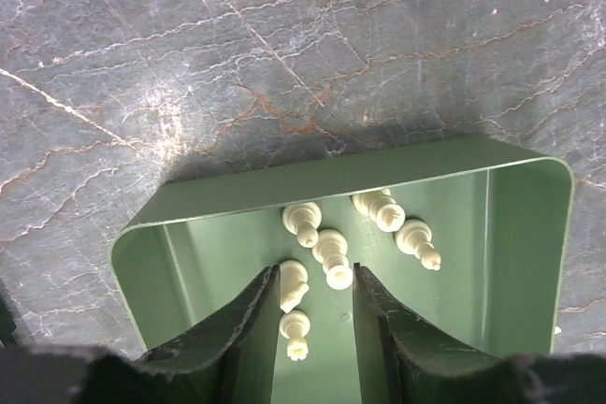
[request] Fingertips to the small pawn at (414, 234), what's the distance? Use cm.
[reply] 8.3
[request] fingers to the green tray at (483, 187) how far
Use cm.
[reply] 12.2
